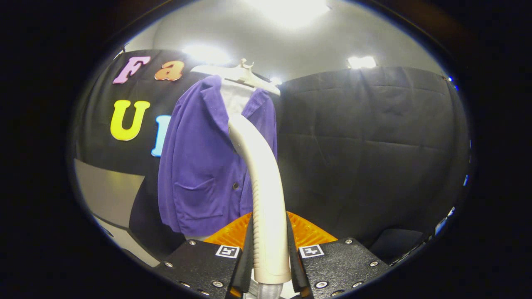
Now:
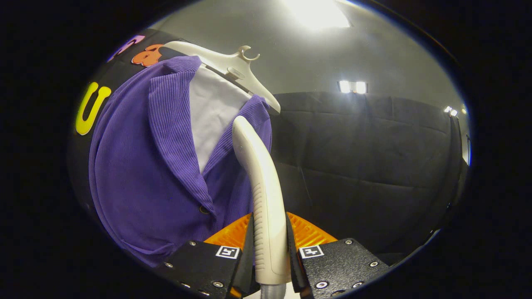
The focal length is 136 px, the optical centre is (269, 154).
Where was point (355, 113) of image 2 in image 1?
[352, 85]
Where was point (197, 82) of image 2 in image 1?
[222, 88]
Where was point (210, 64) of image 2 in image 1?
[226, 77]
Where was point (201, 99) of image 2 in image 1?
[228, 96]
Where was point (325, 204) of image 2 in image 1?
[337, 164]
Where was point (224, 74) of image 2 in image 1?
[236, 81]
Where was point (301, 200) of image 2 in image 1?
[317, 162]
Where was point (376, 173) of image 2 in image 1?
[377, 133]
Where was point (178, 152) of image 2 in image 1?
[222, 120]
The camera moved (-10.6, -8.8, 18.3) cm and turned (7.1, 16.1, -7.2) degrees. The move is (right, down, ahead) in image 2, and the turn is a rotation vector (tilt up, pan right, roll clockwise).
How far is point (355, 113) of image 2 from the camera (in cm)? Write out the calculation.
Match in image 1: (352, 85)
Lens distortion: too large to triangulate
Depth by eye ≈ 61.5 cm
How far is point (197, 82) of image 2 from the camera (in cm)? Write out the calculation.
Match in image 1: (222, 88)
Lens distortion: too large to triangulate
Depth by eye ≈ 16.3 cm
